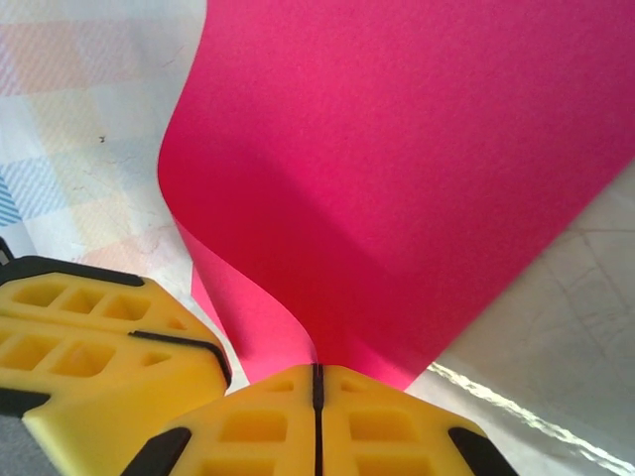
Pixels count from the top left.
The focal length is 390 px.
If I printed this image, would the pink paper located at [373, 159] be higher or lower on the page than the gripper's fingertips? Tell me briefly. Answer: The pink paper located at [373, 159] is higher in the image.
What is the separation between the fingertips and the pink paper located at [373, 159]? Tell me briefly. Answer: Close to 54 mm.
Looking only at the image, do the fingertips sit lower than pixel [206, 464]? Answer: No.
